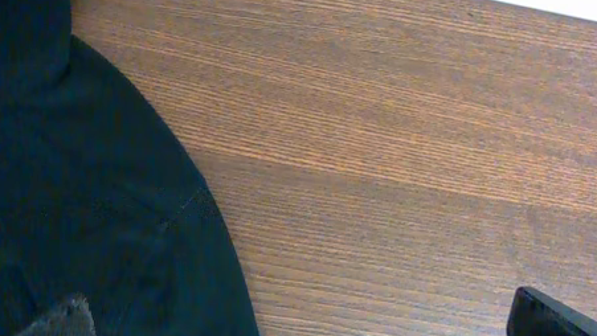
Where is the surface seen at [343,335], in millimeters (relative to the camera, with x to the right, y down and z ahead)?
(29, 106, 273)

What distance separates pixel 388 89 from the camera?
29.9cm

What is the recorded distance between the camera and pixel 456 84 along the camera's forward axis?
0.30 m

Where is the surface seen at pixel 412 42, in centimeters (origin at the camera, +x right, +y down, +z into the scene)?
(8.2, -9.0, 30.5)

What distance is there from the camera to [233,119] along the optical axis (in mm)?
285

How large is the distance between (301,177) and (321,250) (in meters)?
0.05

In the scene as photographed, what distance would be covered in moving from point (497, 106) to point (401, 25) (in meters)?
0.09

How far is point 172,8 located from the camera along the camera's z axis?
0.29 meters

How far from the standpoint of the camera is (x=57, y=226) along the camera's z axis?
257 millimetres

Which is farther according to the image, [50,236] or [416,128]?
[416,128]

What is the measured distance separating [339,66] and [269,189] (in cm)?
9.8

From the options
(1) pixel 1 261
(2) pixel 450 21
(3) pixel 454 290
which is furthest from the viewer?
(2) pixel 450 21

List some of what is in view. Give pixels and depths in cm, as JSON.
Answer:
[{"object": "black garment", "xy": [12, 187], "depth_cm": 25.8}]

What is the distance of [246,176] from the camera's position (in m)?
0.28

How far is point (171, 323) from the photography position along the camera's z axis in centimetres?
25.3

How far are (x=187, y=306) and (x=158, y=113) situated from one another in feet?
0.40

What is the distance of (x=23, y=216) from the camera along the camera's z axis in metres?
0.26

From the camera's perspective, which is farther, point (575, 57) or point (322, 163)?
point (575, 57)
